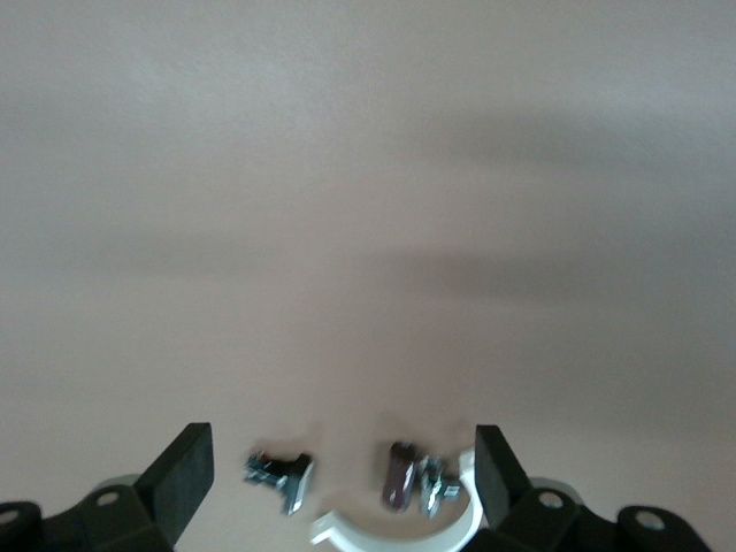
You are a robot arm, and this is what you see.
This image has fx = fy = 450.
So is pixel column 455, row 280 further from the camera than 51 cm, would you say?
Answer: no
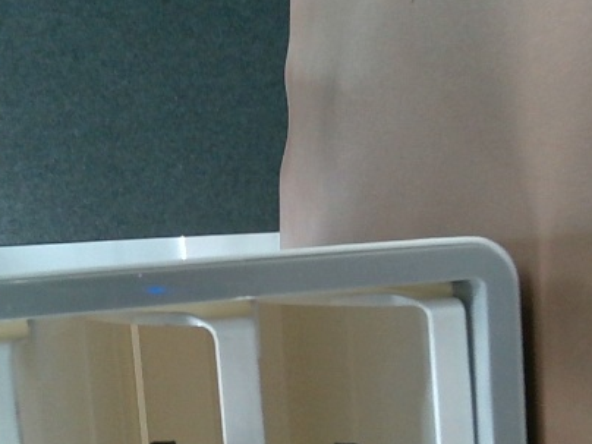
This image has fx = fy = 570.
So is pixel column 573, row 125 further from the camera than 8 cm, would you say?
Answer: yes
